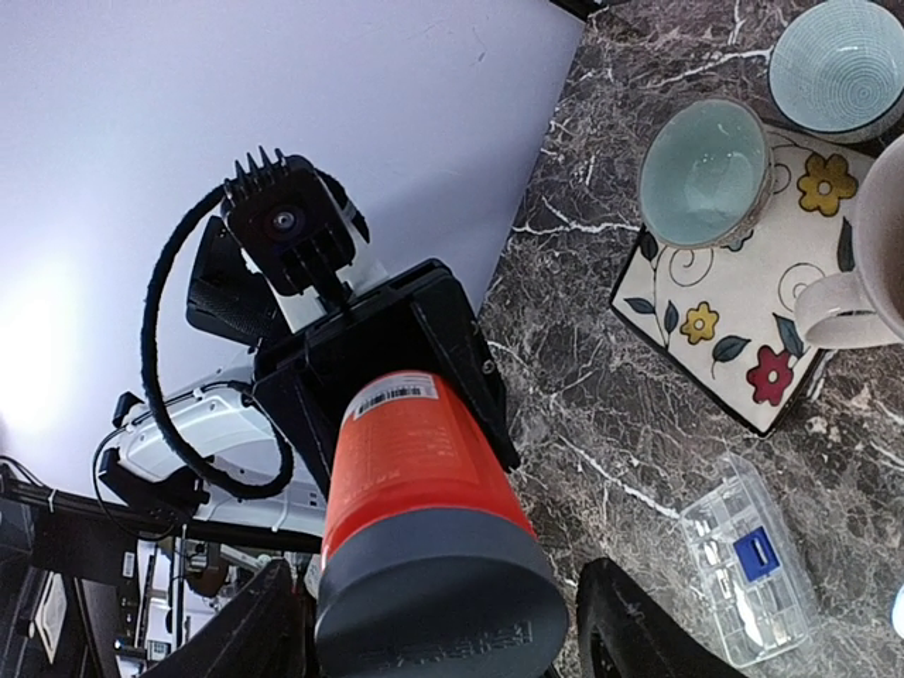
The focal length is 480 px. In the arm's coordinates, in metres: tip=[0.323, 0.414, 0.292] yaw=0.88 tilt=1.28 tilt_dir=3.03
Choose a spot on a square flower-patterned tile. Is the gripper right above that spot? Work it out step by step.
Square flower-patterned tile: pixel (714, 307)
Going straight down, the gripper lands at: (843, 524)
Offset right in the image ≈ -0.055 m
Offset up in the image ≈ 0.181 m
Image right, in the arm's axes = (cos(yaw), sin(yaw)) = (cos(0.88), sin(0.88)) = (0.637, 0.771)
Image up, in the arm's axes = (-sin(yaw), cos(yaw)) = (-0.771, 0.637)
Move = offset right · image right + offset up · image up = -0.055 · (0.637, 0.771) + 0.181 · (-0.771, 0.637) = (-0.175, 0.073) m
Goal = tip + move = (0.323, 0.414) + (-0.175, 0.073) = (0.148, 0.487) m
Distance to move = √((-0.175)² + 0.073²) = 0.190 m
Lined up (within 0.02 m)? 0.190 ≥ 0.02, so no
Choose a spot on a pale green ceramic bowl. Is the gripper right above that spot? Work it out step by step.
Pale green ceramic bowl: pixel (704, 182)
Going straight down, the gripper lands at: (843, 524)
Offset right in the image ≈ -0.009 m
Offset up in the image ≈ 0.257 m
Image right, in the arm's axes = (cos(yaw), sin(yaw)) = (cos(0.88), sin(0.88)) = (0.637, 0.771)
Image up, in the arm's axes = (-sin(yaw), cos(yaw)) = (-0.771, 0.637)
Move = offset right · image right + offset up · image up = -0.009 · (0.637, 0.771) + 0.257 · (-0.771, 0.637) = (-0.204, 0.157) m
Goal = tip + move = (0.323, 0.414) + (-0.204, 0.157) = (0.119, 0.571) m
Distance to move = √((-0.204)² + 0.157²) = 0.257 m
Lined up (within 0.02 m)? 0.257 ≥ 0.02, so no
